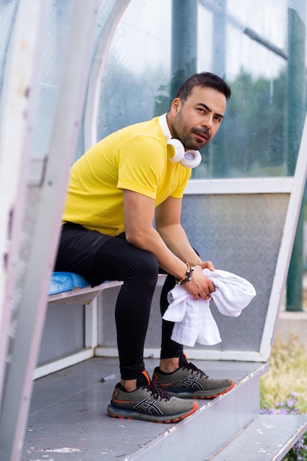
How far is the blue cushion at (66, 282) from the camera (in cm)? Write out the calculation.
Edges: (48, 292), (88, 284)
Real size ≈ 15.7 cm
Size in the image = sqrt((88 - 48)^2 + (292 - 284)^2) = 41 px
Focal length ≈ 730 px
Distance = focal length * real size / size in the image = 730 * 15.7 / 41 = 279.5 cm
